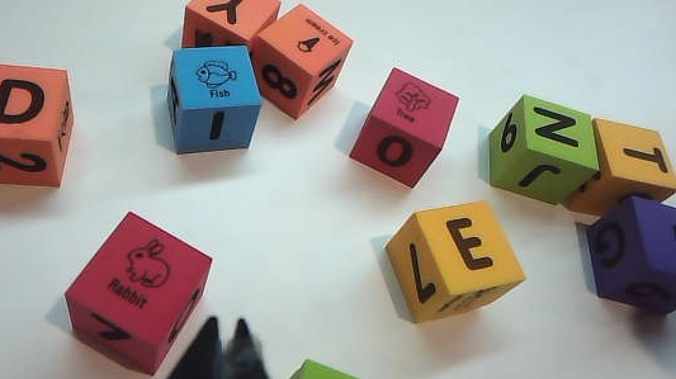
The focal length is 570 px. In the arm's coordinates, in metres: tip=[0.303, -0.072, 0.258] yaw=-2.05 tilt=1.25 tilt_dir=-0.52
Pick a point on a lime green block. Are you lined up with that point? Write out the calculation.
Lime green block: at (542, 146)
Where the gripper would land if lowered vertically: below the picture
Error right in the picture ≈ 0.208 m
Error up in the picture ≈ 0.209 m
Picture right, in the arm's axes = (cos(yaw), sin(yaw)) = (cos(-2.05), sin(-2.05)) = (-0.461, -0.887)
Picture up, in the arm's axes = (-sin(yaw), cos(yaw)) = (0.887, -0.461)
Move = error right * picture right + error up * picture up = 0.208 * (-0.461, -0.887) + 0.209 * (0.887, -0.461) = (0.089, -0.281) m
New position = tip + move = (0.303, -0.072) + (0.089, -0.281) = (0.392, -0.353) m
Length of the move = sqrt(0.089^2 + (-0.281)^2) = 0.295 m
Lined up (within 0.02 m)? 0.295 >= 0.02, so no
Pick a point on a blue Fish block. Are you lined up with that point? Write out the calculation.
Blue Fish block: at (214, 102)
Where the gripper would land if lowered vertically: below the picture
Error right in the picture ≈ -0.011 m
Error up in the picture ≈ 0.204 m
Picture right, in the arm's axes = (cos(yaw), sin(yaw)) = (cos(-2.05), sin(-2.05)) = (-0.461, -0.887)
Picture up, in the arm's axes = (-sin(yaw), cos(yaw)) = (0.887, -0.461)
Move = error right * picture right + error up * picture up = -0.011 * (-0.461, -0.887) + 0.204 * (0.887, -0.461) = (0.186, -0.084) m
New position = tip + move = (0.303, -0.072) + (0.186, -0.084) = (0.489, -0.156) m
Length of the move = sqrt(0.186^2 + (-0.084)^2) = 0.204 m
Lined up (within 0.02 m)? 0.204 >= 0.02, so no
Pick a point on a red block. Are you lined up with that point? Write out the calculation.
Red block: at (133, 298)
Where the gripper would land if lowered vertically: below the picture
Error right in the picture ≈ -0.036 m
Error up in the picture ≈ 0.080 m
Picture right, in the arm's axes = (cos(yaw), sin(yaw)) = (cos(-2.05), sin(-2.05)) = (-0.461, -0.887)
Picture up, in the arm's axes = (-sin(yaw), cos(yaw)) = (0.887, -0.461)
Move = error right * picture right + error up * picture up = -0.036 * (-0.461, -0.887) + 0.080 * (0.887, -0.461) = (0.088, -0.005) m
New position = tip + move = (0.303, -0.072) + (0.088, -0.005) = (0.391, -0.077) m
Length of the move = sqrt(0.088^2 + (-0.005)^2) = 0.088 m
Lined up (within 0.02 m)? 0.088 >= 0.02, so no
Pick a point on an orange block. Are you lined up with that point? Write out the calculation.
Orange block: at (12, 131)
Where the gripper would land if lowered vertically: below the picture
Error right in the picture ≈ -0.116 m
Error up in the picture ≈ 0.162 m
Picture right, in the arm's axes = (cos(yaw), sin(yaw)) = (cos(-2.05), sin(-2.05)) = (-0.461, -0.887)
Picture up, in the arm's axes = (-sin(yaw), cos(yaw)) = (0.887, -0.461)
Move = error right * picture right + error up * picture up = -0.116 * (-0.461, -0.887) + 0.162 * (0.887, -0.461) = (0.197, 0.028) m
New position = tip + move = (0.303, -0.072) + (0.197, 0.028) = (0.500, -0.044) m
Length of the move = sqrt(0.197^2 + 0.028^2) = 0.199 m
Lined up (within 0.02 m)? 0.199 >= 0.02, so no
